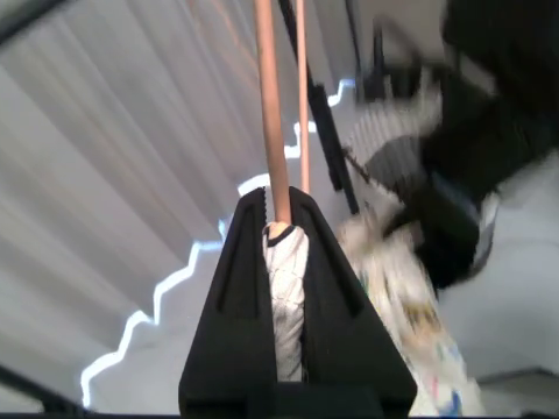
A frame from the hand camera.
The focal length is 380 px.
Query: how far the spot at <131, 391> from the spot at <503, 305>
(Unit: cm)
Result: 124 centimetres.
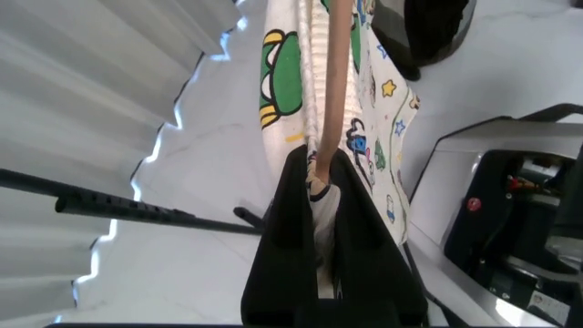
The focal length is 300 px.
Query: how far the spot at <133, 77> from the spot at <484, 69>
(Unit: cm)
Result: 126 centimetres.
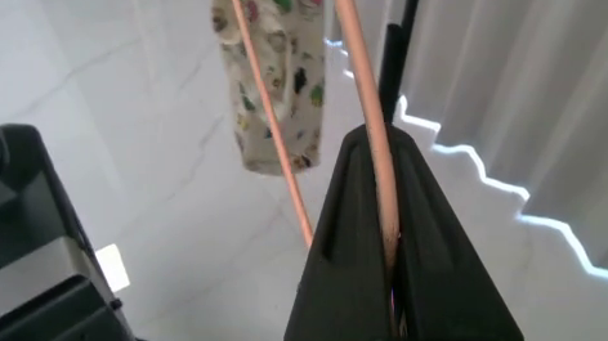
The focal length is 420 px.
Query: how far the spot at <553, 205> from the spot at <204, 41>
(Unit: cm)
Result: 165 centimetres.
